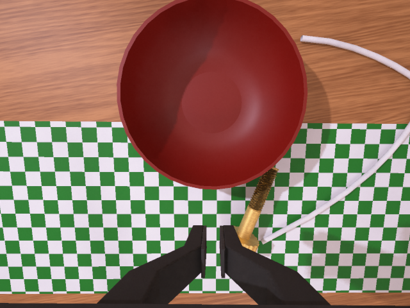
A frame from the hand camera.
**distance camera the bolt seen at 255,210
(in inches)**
8.8 inches, roughly.

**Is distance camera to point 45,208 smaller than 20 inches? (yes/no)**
yes

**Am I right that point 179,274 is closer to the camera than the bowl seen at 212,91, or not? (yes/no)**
yes

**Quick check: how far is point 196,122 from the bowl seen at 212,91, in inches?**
I get 1.5 inches.

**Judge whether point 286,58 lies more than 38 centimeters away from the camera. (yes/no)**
no

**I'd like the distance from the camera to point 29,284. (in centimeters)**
Roughly 27.2 centimeters from the viewpoint.

